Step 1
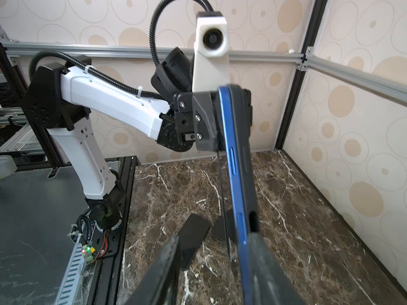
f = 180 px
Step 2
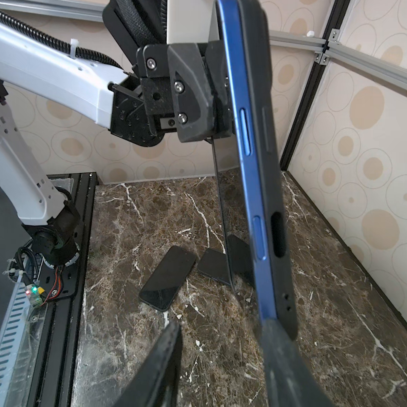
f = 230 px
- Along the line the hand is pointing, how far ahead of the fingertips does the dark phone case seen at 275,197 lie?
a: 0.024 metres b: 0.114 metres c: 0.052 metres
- a
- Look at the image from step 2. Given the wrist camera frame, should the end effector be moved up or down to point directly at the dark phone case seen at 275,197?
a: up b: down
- a
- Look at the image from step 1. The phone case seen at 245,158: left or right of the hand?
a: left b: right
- b
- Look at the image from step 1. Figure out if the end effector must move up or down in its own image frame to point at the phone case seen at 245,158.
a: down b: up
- b
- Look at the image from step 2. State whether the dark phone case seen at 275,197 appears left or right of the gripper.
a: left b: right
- b
